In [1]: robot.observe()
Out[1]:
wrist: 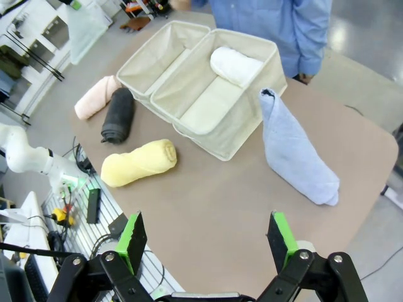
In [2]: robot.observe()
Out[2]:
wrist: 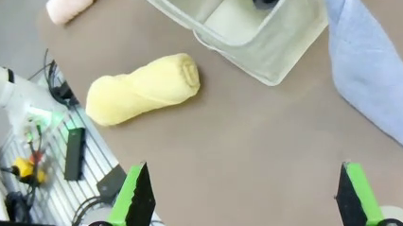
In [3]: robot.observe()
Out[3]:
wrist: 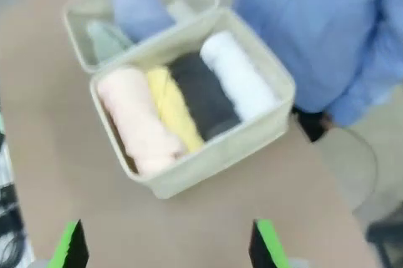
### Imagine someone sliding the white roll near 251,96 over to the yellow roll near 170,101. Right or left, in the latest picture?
Left.

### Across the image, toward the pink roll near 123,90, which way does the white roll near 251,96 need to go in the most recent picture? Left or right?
Left.

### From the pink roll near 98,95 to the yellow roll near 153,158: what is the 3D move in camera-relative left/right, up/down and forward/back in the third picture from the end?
0.285 m to the right, 0.243 m down, 0.251 m back.

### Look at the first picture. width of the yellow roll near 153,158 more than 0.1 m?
Nope.

